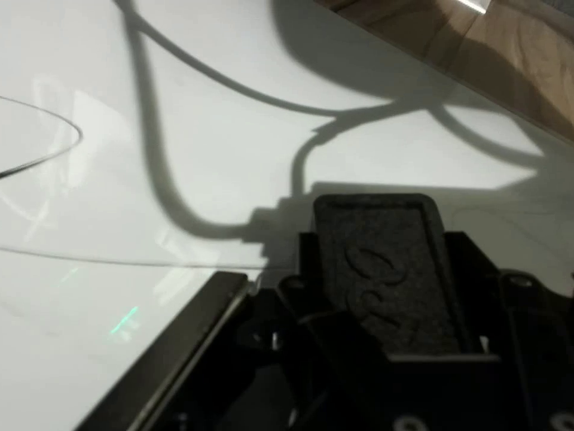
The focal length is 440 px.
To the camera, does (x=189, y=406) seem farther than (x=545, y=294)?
No

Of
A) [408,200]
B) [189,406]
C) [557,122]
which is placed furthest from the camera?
[557,122]

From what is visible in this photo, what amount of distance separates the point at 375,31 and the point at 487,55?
0.16m

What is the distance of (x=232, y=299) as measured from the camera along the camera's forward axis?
11.4 cm

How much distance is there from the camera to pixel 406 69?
1.492 feet

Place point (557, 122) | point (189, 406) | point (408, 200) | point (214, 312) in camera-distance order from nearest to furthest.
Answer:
point (189, 406)
point (214, 312)
point (408, 200)
point (557, 122)

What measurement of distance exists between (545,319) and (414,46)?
431mm

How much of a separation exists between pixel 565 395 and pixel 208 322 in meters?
0.07

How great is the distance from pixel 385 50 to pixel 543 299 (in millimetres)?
399

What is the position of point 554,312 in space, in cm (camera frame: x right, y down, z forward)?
(6.5, 2.4, 10.4)

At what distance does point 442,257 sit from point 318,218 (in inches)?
1.81

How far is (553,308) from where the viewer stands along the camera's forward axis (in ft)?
0.37

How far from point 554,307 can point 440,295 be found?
34mm

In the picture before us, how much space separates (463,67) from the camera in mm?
470

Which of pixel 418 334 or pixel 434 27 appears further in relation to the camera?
pixel 434 27

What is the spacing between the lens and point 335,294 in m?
0.14

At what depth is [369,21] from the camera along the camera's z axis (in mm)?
479

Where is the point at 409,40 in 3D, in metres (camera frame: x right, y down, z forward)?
(0.134, -0.192, 0.475)

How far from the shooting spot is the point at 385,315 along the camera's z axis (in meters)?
0.14

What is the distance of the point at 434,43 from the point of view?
19.40 inches

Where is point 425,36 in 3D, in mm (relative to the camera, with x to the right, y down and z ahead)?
(158, -205, 495)

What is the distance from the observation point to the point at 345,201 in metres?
0.17

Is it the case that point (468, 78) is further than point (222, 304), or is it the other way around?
point (468, 78)
